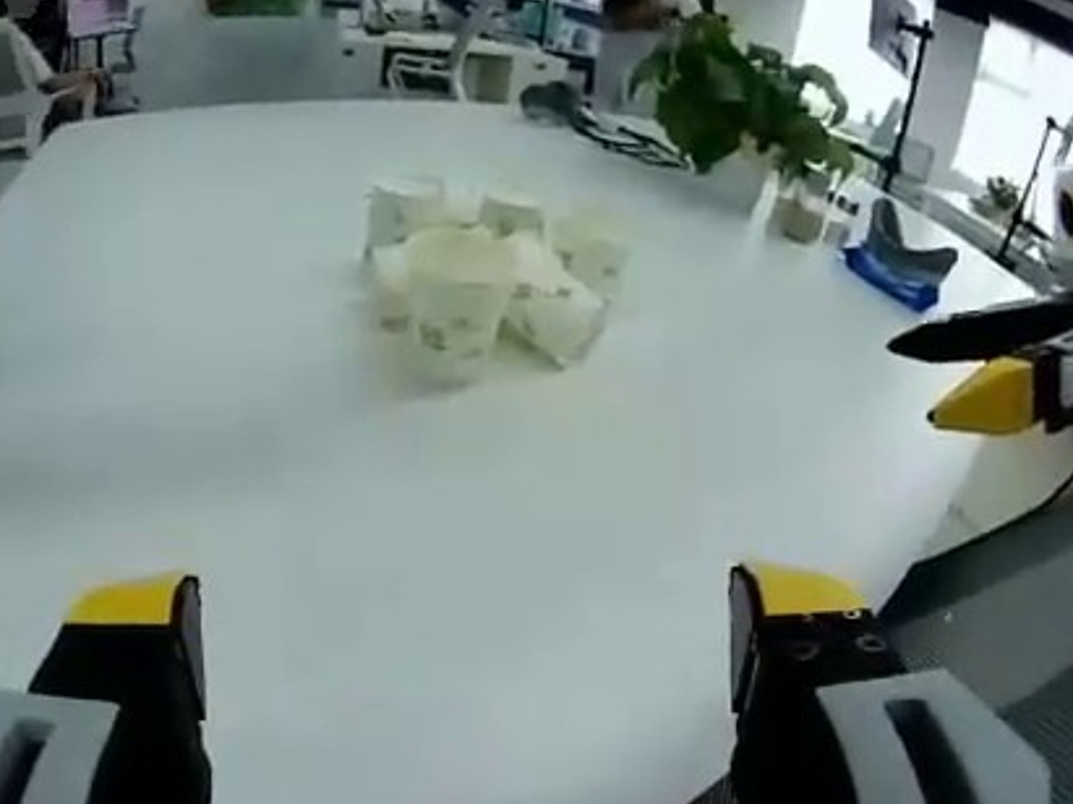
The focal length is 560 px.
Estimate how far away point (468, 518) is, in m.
0.274
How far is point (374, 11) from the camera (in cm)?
376.7
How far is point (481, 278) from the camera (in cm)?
33.6
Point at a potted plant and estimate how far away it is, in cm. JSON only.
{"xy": [750, 113], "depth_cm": 70.5}
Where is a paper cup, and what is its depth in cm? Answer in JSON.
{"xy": [460, 270], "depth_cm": 34.4}
